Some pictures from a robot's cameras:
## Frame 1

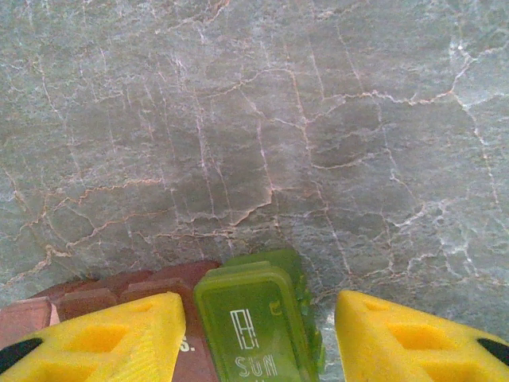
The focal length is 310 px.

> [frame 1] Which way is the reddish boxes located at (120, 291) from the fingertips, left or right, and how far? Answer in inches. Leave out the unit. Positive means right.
-1.8
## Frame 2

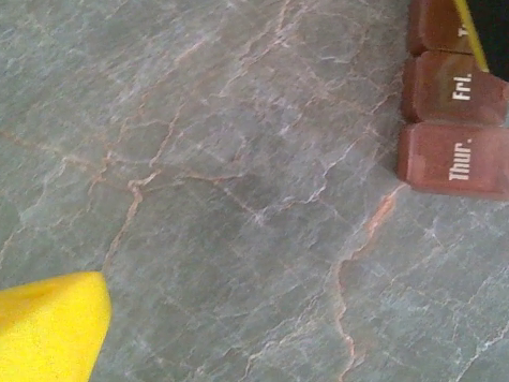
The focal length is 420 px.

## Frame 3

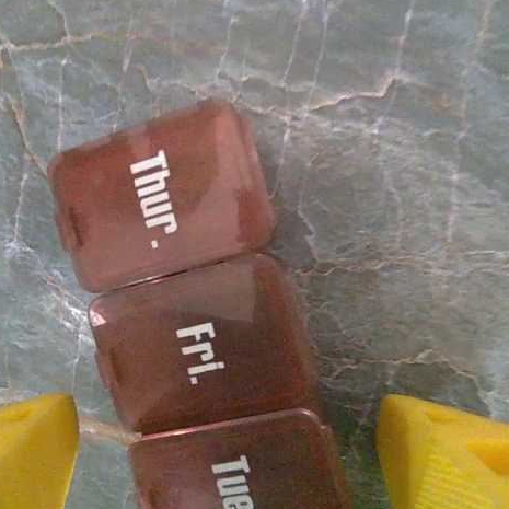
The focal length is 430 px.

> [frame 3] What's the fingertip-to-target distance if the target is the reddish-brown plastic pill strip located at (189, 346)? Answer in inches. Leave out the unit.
0.9
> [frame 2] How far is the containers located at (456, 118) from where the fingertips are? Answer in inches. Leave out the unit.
4.1
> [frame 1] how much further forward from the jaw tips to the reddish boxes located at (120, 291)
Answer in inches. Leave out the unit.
0.3
